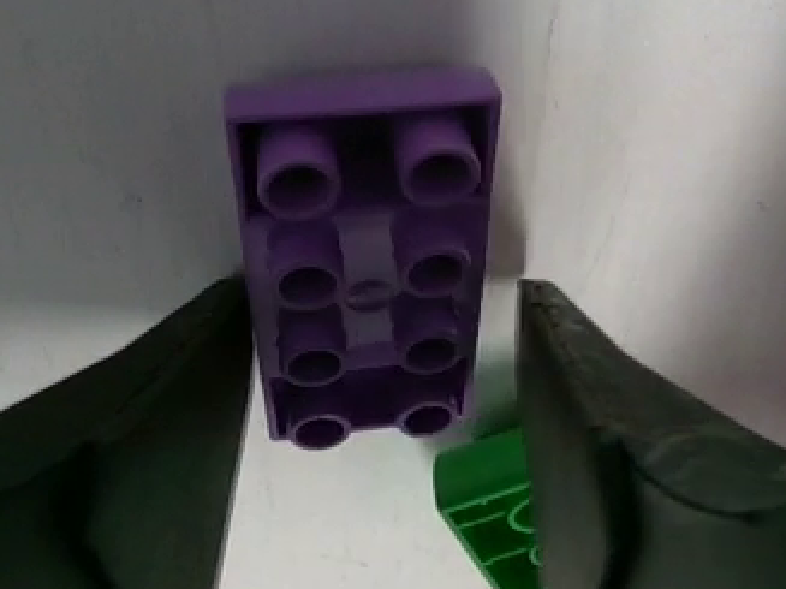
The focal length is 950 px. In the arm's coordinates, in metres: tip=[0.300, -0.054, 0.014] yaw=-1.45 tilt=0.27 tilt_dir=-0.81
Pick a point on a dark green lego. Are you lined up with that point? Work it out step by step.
Dark green lego: pixel (477, 477)
Going straight down, the gripper lands at: (380, 297)
Offset right in the image ≈ 0.013 m
Offset up in the image ≈ -0.035 m
Image right, in the arm's axes = (cos(yaw), sin(yaw)) = (cos(-1.45), sin(-1.45)) = (0.121, -0.993)
Image up, in the arm's axes = (-sin(yaw), cos(yaw)) = (0.993, 0.121)
Move = offset right × image right + offset up × image up = 0.013 × (0.121, -0.993) + (-0.035) × (0.993, 0.121) = (-0.033, -0.017) m
New position = tip + move = (0.300, -0.054) + (-0.033, -0.017) = (0.267, -0.071) m
Distance to move = √((-0.033)² + (-0.017)²) = 0.037 m
Lined up (within 0.02 m)? 0.037 ≥ 0.02, so no
